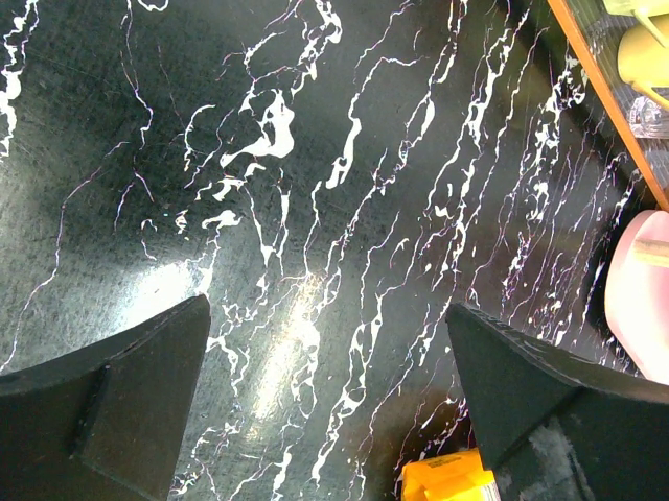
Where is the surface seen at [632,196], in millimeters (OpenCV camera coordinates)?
(399, -78, 542)

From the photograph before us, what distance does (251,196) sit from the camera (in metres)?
0.249

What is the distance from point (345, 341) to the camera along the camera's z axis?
312mm

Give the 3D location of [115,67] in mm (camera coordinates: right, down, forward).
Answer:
(-108, -92, 197)

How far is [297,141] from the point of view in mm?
258

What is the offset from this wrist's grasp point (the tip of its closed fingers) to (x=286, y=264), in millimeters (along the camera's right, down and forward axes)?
(-31, -12, 122)

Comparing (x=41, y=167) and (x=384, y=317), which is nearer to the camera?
(x=41, y=167)

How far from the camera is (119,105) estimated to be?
0.660 ft

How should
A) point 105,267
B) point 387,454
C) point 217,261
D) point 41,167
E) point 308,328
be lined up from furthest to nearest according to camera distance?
point 387,454 > point 308,328 > point 217,261 > point 105,267 > point 41,167

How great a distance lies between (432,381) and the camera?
379mm

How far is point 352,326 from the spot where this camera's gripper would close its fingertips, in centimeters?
16.8

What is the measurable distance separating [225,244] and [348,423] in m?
0.183

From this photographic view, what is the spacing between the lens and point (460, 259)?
0.368 m

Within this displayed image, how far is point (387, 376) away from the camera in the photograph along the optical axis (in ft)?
1.131

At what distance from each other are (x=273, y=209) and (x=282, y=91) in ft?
0.236

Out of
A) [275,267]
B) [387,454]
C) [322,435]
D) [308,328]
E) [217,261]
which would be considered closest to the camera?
[217,261]

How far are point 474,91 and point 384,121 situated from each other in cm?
10.1

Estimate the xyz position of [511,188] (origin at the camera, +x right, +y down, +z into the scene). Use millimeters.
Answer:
(169, -64, 391)

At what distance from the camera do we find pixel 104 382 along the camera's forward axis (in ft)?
0.250

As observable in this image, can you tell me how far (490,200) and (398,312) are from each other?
13.9 centimetres

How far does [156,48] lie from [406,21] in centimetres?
17.4

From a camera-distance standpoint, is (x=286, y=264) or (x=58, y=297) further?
(x=286, y=264)

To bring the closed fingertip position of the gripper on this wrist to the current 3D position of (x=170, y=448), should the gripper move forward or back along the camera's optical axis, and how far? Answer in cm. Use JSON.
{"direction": "back", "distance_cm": 3.7}

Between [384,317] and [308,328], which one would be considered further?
[384,317]

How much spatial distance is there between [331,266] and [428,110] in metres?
0.143

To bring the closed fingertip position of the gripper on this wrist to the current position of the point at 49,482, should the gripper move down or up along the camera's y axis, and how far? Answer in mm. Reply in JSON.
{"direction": "down", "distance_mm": 18}

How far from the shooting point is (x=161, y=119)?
0.213 metres
